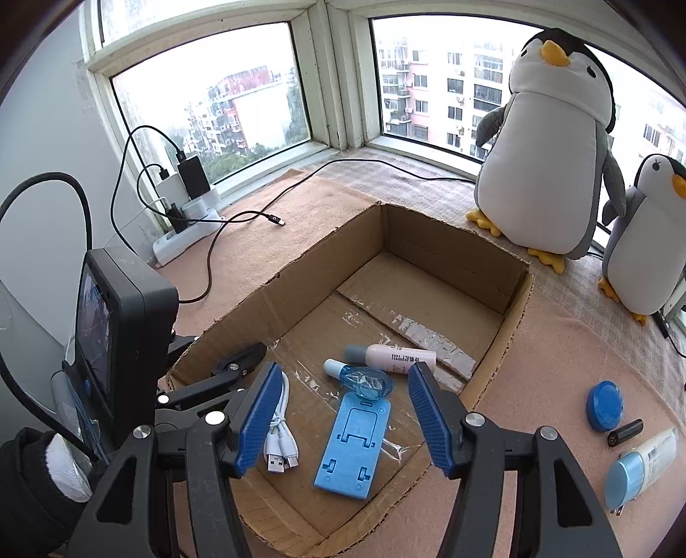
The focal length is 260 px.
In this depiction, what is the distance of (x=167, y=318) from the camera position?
3.54 inches

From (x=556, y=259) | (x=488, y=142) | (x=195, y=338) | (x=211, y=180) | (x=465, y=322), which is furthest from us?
(x=211, y=180)

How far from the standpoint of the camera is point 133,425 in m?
0.082

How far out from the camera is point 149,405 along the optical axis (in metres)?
0.090

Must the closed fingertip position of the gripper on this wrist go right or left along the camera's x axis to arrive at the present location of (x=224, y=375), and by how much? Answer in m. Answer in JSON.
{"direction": "left", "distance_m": 0.086}

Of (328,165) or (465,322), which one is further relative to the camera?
(328,165)

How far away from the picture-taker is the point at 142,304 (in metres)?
0.079

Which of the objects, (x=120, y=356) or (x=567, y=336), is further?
(x=567, y=336)

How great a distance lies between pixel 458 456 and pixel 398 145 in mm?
559

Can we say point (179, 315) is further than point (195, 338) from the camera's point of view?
Yes

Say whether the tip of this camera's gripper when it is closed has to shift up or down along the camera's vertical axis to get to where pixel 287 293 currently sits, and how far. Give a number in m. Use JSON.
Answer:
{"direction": "up", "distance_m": 0.041}

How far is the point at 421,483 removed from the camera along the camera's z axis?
0.151 metres

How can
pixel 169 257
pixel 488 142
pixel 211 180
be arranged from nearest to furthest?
pixel 488 142, pixel 169 257, pixel 211 180

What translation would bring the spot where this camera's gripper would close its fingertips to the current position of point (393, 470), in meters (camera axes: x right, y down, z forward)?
(0.033, 0.084, 0.026)

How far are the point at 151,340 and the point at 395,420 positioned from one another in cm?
16.8

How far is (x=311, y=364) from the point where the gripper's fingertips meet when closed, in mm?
99

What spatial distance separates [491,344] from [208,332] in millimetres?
234

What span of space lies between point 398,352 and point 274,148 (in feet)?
1.646

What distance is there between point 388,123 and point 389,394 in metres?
0.548

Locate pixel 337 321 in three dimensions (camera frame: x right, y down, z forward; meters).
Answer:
(-0.006, 0.022, 0.246)

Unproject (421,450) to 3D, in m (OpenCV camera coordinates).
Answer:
(0.053, 0.104, 0.154)

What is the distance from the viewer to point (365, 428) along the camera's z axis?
17.3cm

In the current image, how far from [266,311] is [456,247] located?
17.9cm

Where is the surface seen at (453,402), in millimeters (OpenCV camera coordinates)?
(39, 37, 84)

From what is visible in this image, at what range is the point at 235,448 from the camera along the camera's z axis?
66mm

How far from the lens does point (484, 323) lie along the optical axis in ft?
0.718

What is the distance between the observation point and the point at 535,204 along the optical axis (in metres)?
0.232
